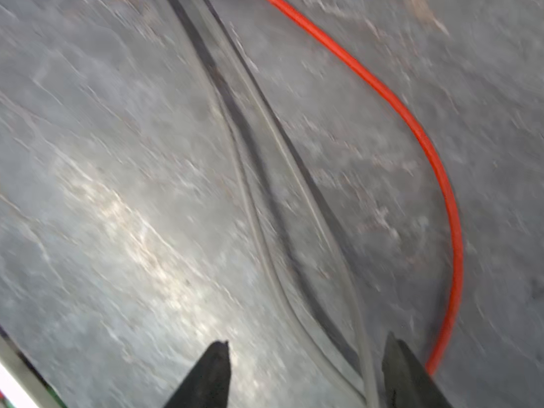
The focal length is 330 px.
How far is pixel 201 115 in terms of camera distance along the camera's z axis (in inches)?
7.74

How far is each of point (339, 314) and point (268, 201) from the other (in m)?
0.075

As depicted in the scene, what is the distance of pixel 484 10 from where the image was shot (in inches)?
7.40

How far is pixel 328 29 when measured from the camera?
0.192 meters

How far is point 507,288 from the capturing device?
19.5cm

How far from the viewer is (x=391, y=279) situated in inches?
7.76

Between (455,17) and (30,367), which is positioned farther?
(30,367)

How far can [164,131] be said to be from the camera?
0.649ft

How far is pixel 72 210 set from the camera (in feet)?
0.660

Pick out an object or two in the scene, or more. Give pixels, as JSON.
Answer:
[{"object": "grey cable", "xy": [366, 371]}]

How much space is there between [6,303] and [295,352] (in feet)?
0.524

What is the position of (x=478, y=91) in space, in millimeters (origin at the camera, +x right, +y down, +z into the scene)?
(129, -66, 190)

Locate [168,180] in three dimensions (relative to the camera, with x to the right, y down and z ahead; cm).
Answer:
(-5.8, -1.4, 19.9)

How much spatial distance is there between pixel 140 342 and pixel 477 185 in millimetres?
214

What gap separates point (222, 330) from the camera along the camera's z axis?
20.1 centimetres

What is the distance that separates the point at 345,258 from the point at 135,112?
0.145 m
